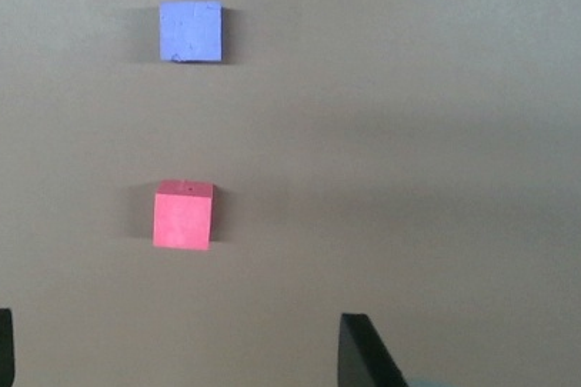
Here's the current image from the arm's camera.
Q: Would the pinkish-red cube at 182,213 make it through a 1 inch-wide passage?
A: No
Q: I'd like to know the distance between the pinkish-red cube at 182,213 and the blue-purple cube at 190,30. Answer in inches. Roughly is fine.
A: 8
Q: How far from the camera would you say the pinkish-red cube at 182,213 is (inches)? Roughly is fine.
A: 23
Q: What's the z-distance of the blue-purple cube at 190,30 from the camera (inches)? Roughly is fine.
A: 22
